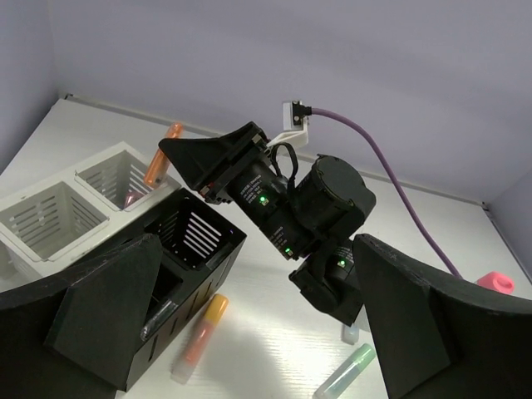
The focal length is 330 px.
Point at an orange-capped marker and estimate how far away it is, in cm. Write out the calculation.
Location: (185, 365)
Opposite edges: (177, 381), (222, 295)
Size in the image = √((222 - 177)² + (381 - 295)²) = 97 px
Physical size ≈ 11.9 cm
Distance from the camera = focal length × physical size / size in the image = 330 × 11.9 / 97 = 40.5 cm
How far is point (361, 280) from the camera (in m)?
0.139
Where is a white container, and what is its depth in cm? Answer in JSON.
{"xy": [58, 219], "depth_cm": 39.6}
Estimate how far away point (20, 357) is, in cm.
6.8
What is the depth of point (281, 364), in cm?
44.4
